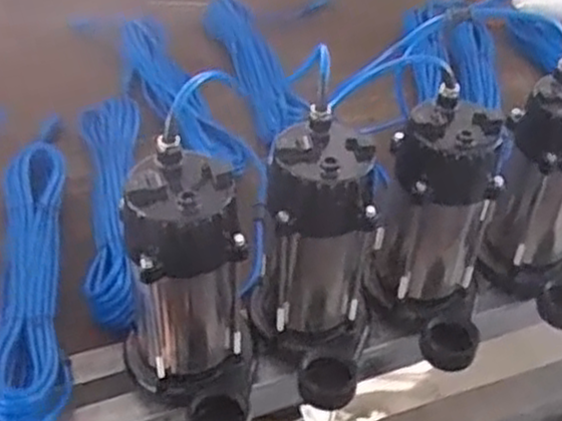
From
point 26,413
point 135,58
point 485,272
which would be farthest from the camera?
point 135,58

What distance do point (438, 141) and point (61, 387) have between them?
41.3 centimetres

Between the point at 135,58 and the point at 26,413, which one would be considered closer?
the point at 26,413

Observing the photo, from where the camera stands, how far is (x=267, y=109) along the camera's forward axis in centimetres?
94.8

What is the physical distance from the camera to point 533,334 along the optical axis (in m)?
1.475

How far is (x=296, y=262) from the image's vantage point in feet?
2.332

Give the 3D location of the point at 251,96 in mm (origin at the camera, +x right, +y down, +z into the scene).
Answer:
(-41, -157, 1055)

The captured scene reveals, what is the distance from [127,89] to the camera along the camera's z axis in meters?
1.050

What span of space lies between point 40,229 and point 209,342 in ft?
0.814

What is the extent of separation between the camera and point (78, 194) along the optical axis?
3.034 ft

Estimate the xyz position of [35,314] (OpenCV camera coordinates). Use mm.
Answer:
(-238, 101, 759)

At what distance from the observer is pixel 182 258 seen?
607 millimetres

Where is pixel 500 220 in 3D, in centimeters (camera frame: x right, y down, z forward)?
(23.3, 1.0, 80.4)

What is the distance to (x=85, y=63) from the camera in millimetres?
1304

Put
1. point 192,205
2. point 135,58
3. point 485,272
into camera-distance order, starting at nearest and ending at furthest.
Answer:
point 192,205, point 485,272, point 135,58

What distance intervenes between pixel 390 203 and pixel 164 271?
0.247 metres

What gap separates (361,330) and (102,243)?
30.6 cm

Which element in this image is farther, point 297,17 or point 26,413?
point 297,17

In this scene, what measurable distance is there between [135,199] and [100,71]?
2.581ft

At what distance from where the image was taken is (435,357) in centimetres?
77.3

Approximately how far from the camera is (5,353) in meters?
0.723

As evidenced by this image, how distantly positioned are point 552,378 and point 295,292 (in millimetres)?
274

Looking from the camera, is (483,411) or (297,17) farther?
(297,17)
